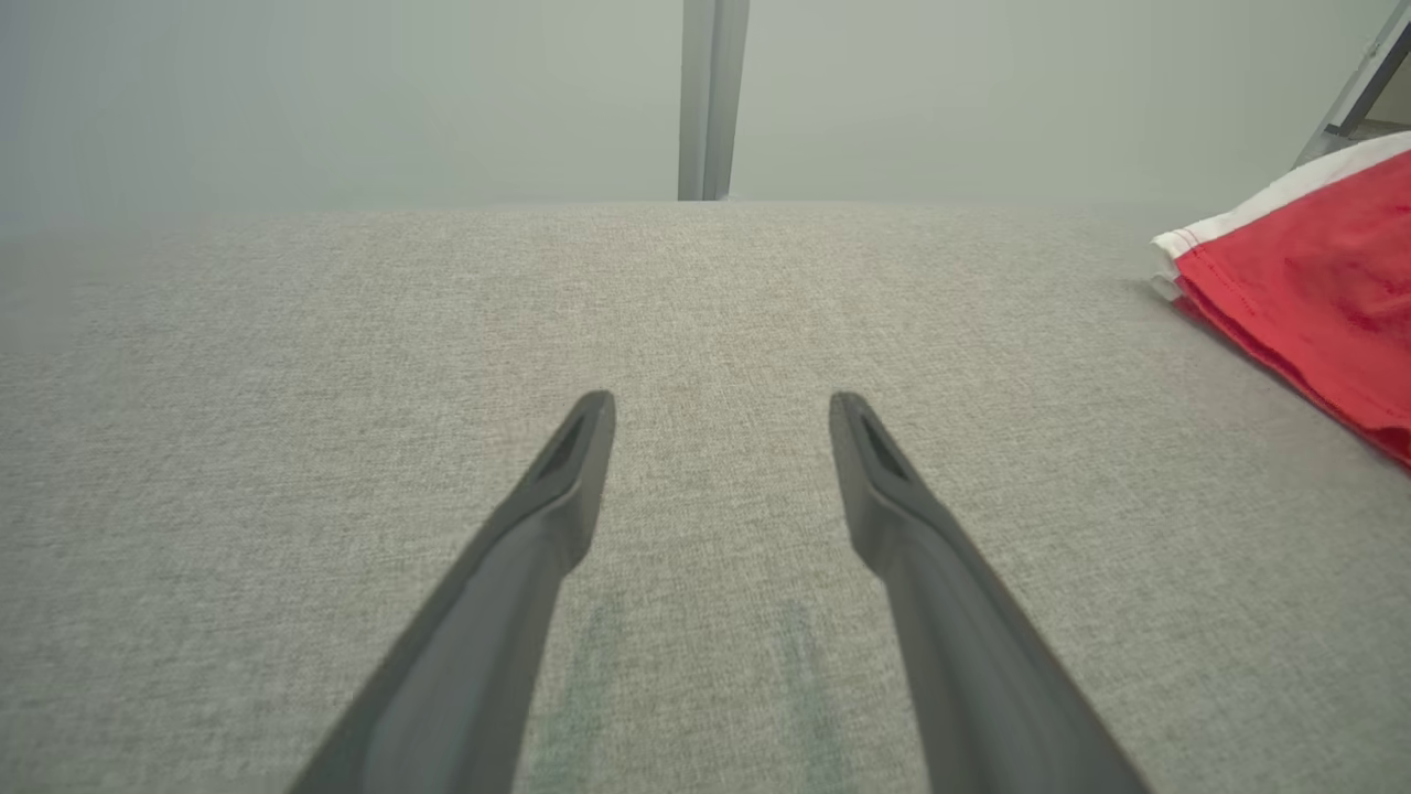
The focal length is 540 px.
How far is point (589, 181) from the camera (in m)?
0.608
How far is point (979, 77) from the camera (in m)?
0.628
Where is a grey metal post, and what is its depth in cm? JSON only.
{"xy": [712, 100], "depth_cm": 57.5}
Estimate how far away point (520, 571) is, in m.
0.072
